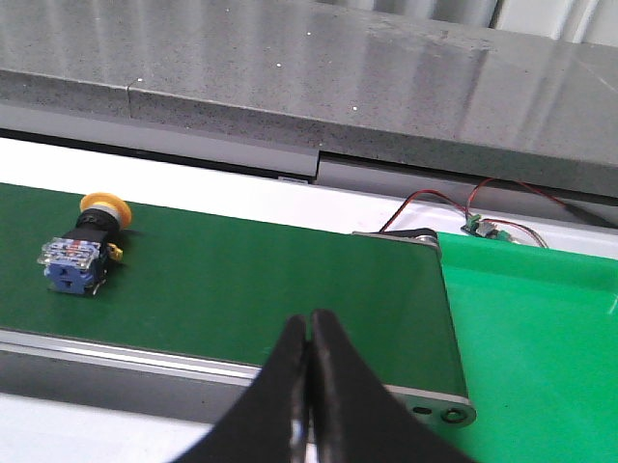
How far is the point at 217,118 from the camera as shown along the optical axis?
1.793 ft

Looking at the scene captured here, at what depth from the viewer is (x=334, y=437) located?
6.7cm

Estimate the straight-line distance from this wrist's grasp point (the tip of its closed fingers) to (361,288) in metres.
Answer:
0.250

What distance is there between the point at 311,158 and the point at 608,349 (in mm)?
363

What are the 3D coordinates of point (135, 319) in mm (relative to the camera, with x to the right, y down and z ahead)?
(-112, 65, 314)

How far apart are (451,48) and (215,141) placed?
0.514 m

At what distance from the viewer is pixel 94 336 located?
0.300 meters

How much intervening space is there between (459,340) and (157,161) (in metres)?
0.415

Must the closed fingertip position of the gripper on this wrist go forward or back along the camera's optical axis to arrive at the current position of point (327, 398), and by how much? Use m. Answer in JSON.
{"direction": "back", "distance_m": 0.039}

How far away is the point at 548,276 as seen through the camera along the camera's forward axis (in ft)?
1.608

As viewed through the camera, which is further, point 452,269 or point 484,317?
point 452,269

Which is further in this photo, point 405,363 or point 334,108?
point 334,108

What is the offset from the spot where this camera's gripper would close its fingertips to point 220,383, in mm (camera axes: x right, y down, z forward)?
(-57, 71, 185)

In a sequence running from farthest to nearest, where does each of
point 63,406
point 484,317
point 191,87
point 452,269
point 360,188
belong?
point 360,188 > point 191,87 > point 452,269 > point 484,317 > point 63,406

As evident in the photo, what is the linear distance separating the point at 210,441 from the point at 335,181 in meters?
0.547

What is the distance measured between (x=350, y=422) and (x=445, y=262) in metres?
0.448

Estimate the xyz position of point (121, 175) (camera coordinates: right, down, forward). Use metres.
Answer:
(-0.219, -0.054, 0.568)

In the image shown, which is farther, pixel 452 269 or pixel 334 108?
pixel 334 108

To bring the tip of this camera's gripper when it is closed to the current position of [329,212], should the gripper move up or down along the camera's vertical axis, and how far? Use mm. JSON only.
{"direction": "up", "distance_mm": 41}

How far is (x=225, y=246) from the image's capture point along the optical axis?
384mm

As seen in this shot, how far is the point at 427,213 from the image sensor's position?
0.579 metres

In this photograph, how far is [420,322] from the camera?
0.341 m

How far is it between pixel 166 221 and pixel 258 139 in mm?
194

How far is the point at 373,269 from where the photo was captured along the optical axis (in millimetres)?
382

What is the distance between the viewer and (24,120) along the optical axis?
1.887 ft

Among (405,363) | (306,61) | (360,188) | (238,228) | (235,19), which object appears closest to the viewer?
(405,363)

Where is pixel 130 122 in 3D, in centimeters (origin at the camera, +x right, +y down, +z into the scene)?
(-21.2, -11.8, 58.0)
